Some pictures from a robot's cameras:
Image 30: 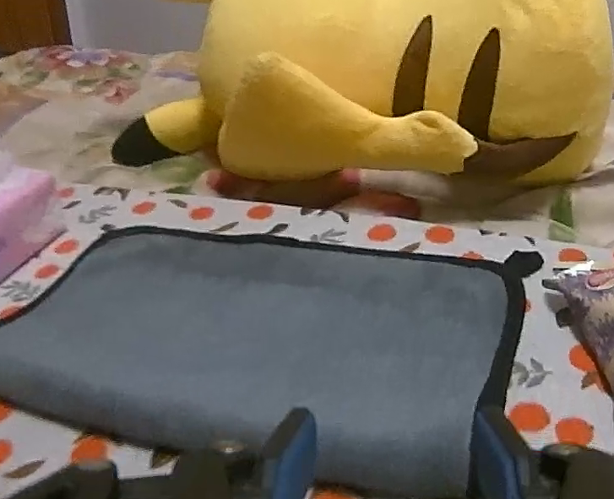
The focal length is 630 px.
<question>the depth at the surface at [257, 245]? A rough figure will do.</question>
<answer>43 centimetres</answer>
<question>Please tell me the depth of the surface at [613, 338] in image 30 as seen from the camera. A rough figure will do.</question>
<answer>30 centimetres</answer>
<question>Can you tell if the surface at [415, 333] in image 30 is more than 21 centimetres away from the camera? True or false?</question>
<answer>True</answer>
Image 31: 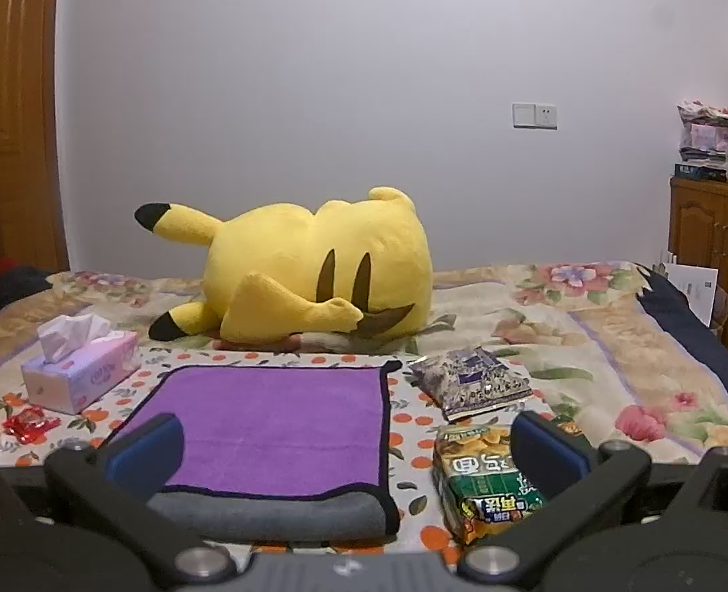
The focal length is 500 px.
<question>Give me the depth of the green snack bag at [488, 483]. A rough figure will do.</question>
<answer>35 centimetres</answer>
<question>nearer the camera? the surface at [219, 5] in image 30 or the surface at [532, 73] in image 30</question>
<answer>The surface at [532, 73] in image 30</answer>
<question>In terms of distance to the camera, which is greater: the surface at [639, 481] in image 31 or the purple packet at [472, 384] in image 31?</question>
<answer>The purple packet at [472, 384] in image 31</answer>
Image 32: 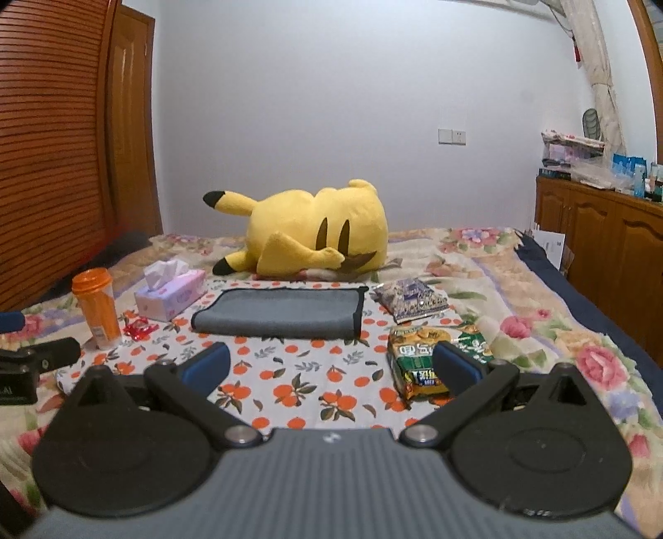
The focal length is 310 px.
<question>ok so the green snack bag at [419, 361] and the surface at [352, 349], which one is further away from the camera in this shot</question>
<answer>The surface at [352, 349]</answer>
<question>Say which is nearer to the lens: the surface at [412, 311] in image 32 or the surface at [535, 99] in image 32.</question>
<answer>The surface at [412, 311] in image 32</answer>
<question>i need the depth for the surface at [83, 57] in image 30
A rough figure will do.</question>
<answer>93 centimetres</answer>
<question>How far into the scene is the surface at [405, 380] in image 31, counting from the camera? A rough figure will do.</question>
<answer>63 centimetres</answer>
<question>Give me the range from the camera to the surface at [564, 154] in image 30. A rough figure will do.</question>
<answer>48 centimetres</answer>
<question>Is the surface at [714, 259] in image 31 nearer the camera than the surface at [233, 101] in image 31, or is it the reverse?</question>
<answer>The surface at [714, 259] in image 31</answer>
